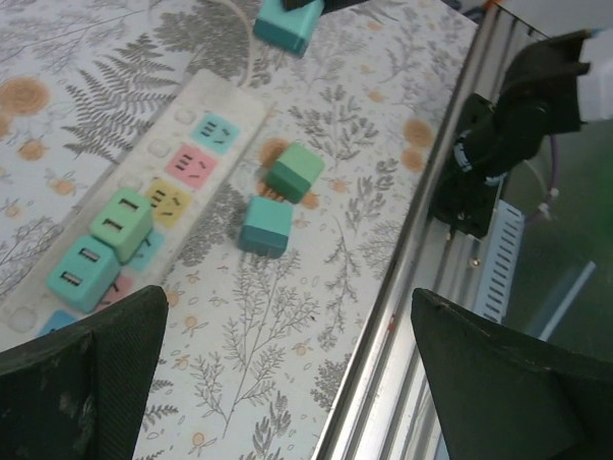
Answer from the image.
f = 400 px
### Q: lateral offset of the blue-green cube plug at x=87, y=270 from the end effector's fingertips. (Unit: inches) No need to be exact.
Left 5 inches

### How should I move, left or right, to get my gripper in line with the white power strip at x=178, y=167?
Left

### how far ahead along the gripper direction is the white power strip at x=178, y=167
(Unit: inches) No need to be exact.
7 inches

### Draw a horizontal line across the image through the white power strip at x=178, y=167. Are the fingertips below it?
Yes

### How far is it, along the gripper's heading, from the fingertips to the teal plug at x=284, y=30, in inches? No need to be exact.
9 inches

